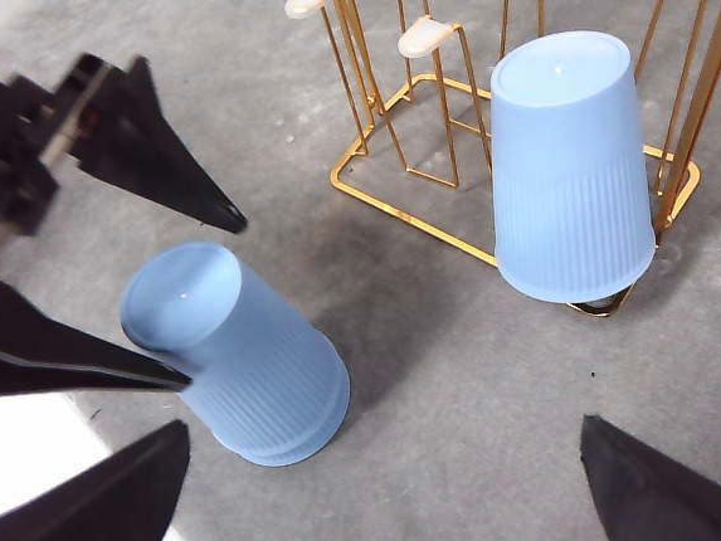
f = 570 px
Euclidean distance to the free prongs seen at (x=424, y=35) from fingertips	21 cm
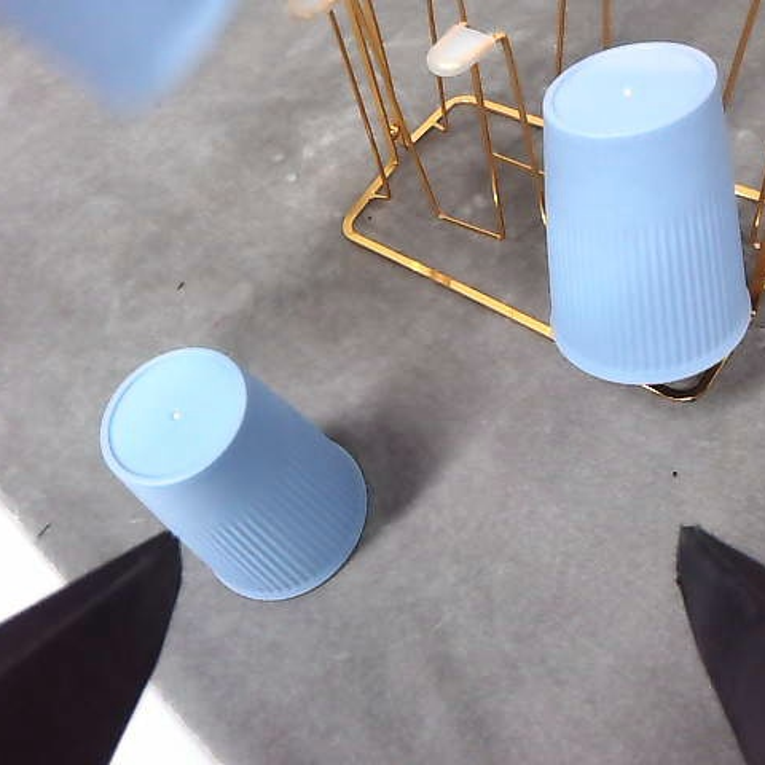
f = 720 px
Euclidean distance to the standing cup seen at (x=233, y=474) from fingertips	15 cm
